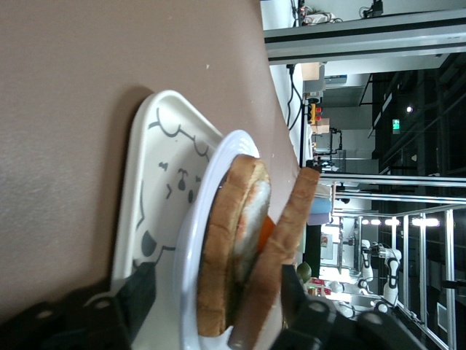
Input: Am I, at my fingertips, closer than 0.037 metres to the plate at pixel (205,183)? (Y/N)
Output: N
